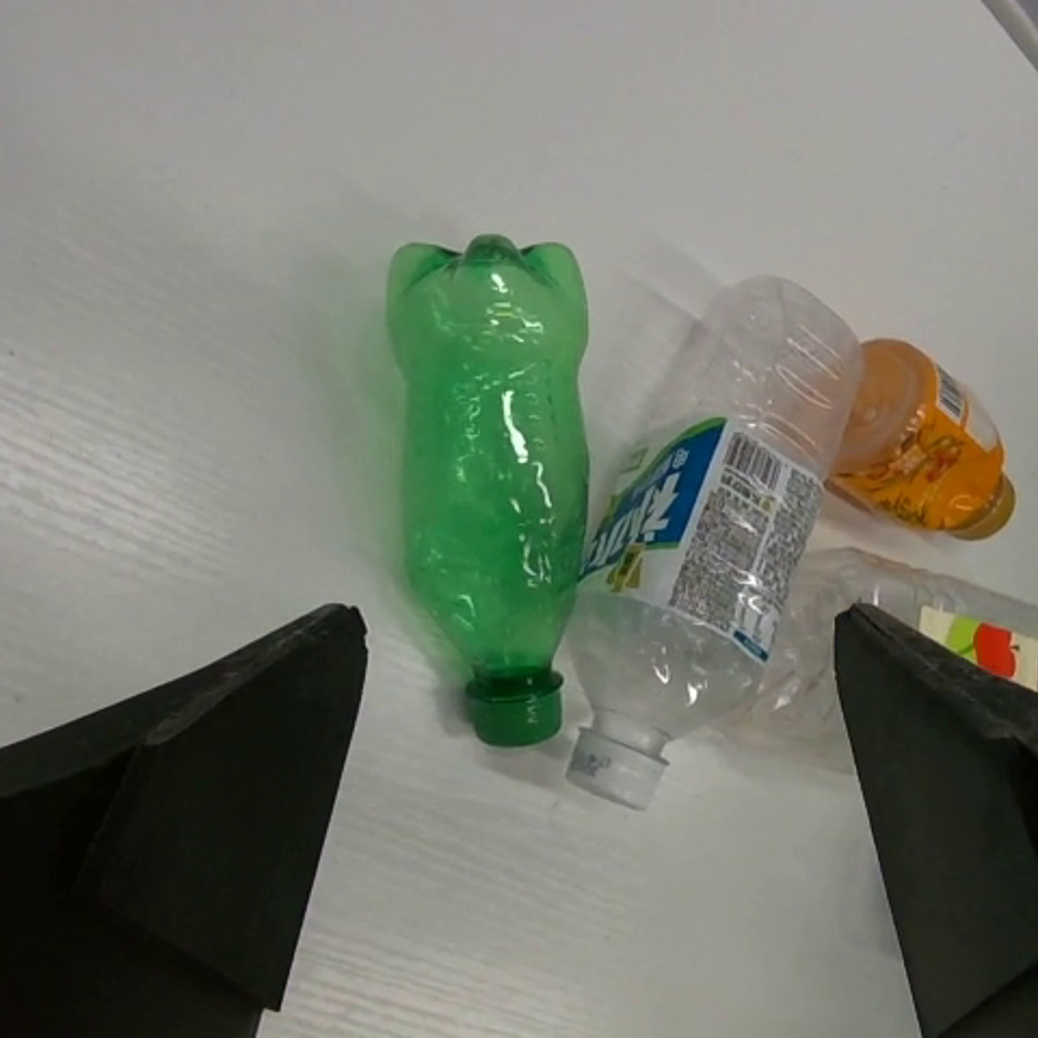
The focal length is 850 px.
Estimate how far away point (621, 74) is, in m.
0.35
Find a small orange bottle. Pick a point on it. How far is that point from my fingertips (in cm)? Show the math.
Where the fingertips would meet: at (600, 624), depth ≈ 14.9 cm
Small orange bottle: at (922, 455), depth ≈ 33.5 cm
Ahead = object depth - fingertip depth = 33.5 - 14.9 = 18.6 cm
Right of the fingertips ≈ 12.0 cm
Down from the fingertips ≈ -4.6 cm
Distance = sqrt(ahead^2 + right^2 + down^2) = sqrt(18.6^2 + 12.0^2 + (-4.6)^2) = 22.6 cm
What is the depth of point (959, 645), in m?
0.31
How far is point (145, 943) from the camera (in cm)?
8.4
